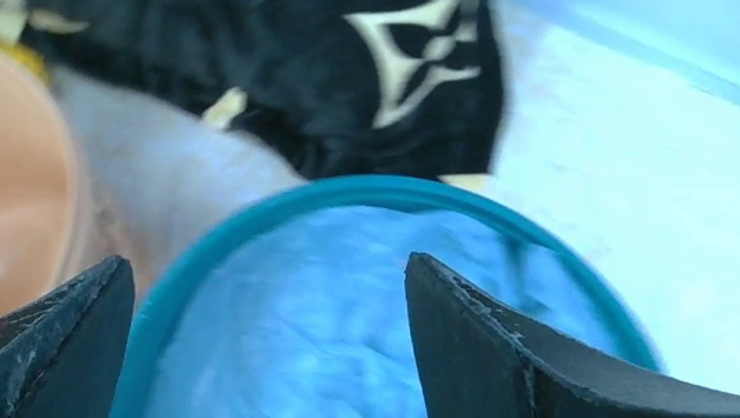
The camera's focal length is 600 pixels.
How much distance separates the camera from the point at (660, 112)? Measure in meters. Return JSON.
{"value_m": 0.644}

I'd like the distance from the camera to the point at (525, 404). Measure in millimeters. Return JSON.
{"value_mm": 82}

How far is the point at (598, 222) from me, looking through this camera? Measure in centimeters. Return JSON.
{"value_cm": 59.5}

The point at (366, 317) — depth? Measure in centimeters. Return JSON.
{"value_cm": 31.7}

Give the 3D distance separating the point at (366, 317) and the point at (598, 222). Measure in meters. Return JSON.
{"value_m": 0.354}

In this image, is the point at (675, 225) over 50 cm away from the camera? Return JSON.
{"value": true}

